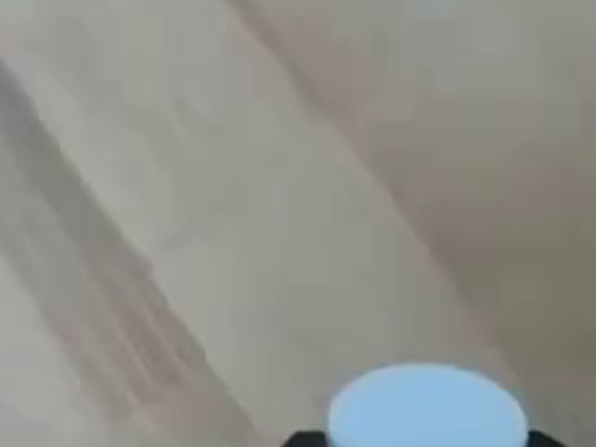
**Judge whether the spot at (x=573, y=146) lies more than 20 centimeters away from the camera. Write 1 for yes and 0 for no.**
0

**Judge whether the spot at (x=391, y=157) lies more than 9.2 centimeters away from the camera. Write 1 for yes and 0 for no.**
1

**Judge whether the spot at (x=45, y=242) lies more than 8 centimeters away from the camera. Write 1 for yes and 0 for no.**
1

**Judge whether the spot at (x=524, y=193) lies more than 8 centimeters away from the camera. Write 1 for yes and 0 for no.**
1

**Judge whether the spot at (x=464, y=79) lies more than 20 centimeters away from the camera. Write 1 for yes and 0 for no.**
0

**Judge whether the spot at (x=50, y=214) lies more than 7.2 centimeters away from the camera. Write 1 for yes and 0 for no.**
1

